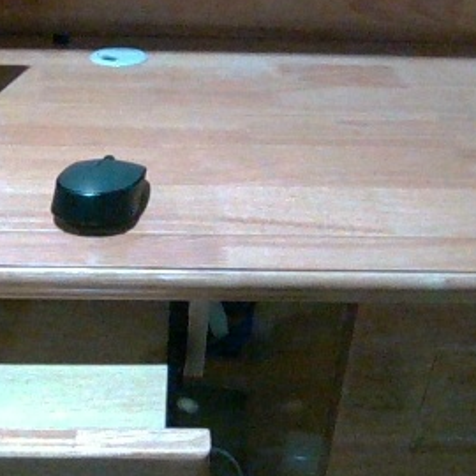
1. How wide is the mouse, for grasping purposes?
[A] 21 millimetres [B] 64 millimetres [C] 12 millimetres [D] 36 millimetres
B
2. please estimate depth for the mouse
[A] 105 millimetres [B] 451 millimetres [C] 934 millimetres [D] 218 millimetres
B
